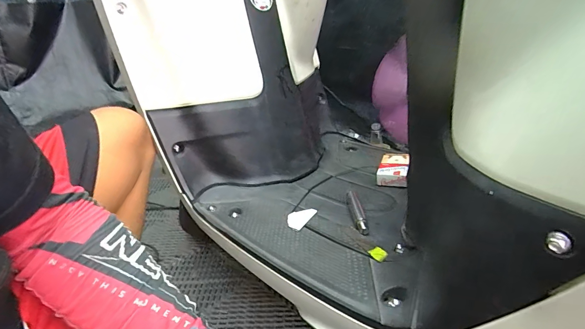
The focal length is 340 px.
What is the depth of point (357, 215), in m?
0.534
